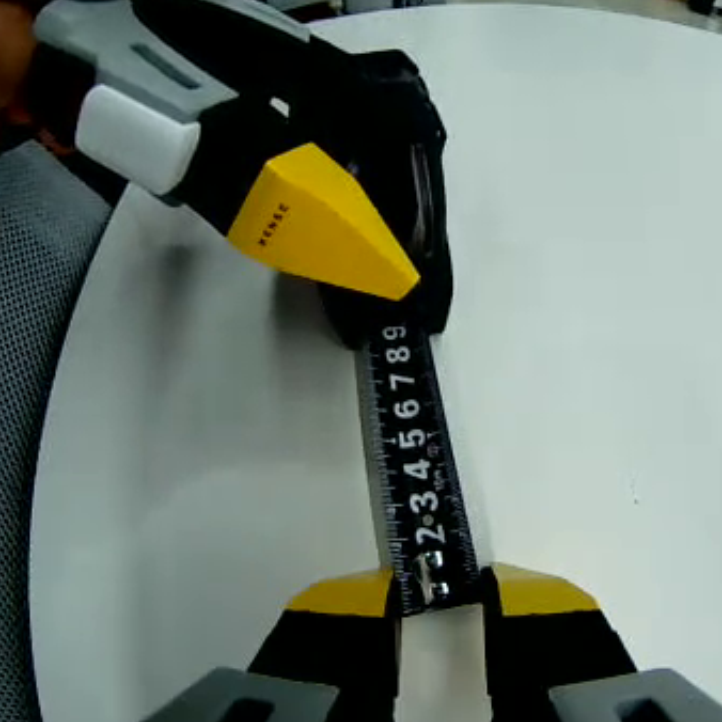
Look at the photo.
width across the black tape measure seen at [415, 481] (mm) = 23
